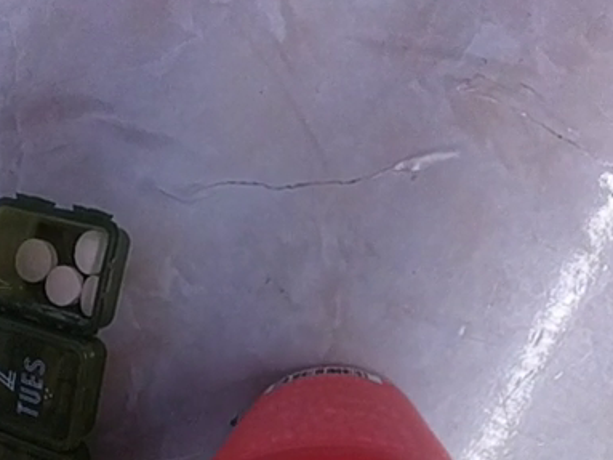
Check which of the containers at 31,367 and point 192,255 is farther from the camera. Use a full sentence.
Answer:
Of the pair the containers at 31,367 and point 192,255, the one farther out is point 192,255.
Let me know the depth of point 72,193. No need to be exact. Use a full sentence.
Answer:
Measured from the camera, point 72,193 is 15 centimetres away.
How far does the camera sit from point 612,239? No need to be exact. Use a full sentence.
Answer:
The camera sees point 612,239 at a depth of 15 centimetres.
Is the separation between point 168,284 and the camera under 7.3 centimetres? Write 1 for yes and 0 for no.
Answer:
0
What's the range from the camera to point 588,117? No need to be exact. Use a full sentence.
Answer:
The image puts point 588,117 at a depth of 15 centimetres.
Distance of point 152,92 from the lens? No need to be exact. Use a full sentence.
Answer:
The scene depth at point 152,92 is 16 centimetres.
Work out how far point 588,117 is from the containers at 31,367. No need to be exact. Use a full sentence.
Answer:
Going straight from point 588,117 to the containers at 31,367 covers 17 centimetres.
